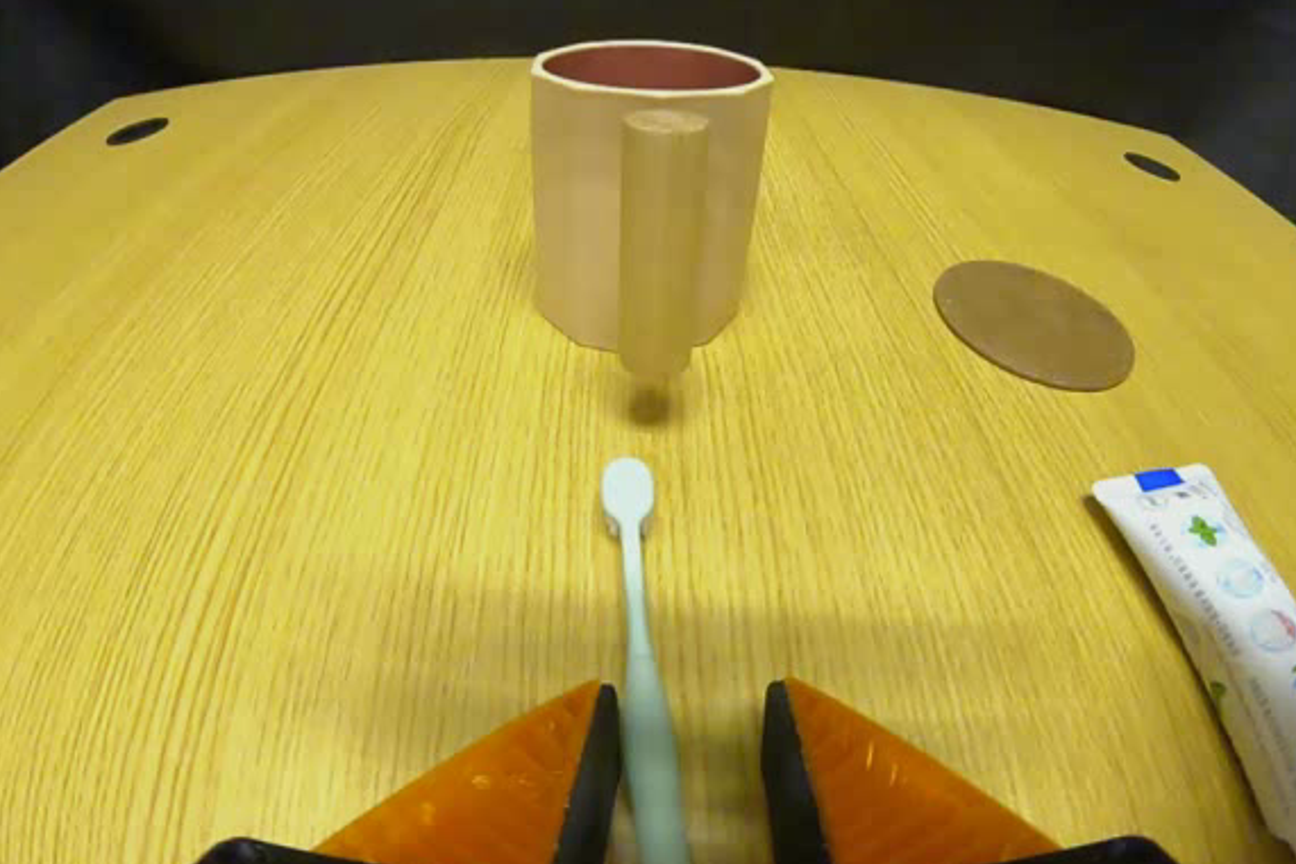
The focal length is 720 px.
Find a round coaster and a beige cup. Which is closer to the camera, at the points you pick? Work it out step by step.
Round coaster: at (1027, 318), depth ~ 27.5 cm
Beige cup: at (643, 109), depth ~ 17.4 cm
Compare the depths: 17.4 < 27.5
Closer: beige cup
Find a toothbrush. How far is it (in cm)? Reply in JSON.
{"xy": [663, 840], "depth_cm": 11.8}
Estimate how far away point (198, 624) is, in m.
0.145
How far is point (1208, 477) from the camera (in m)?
0.196
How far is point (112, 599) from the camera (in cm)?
14.3
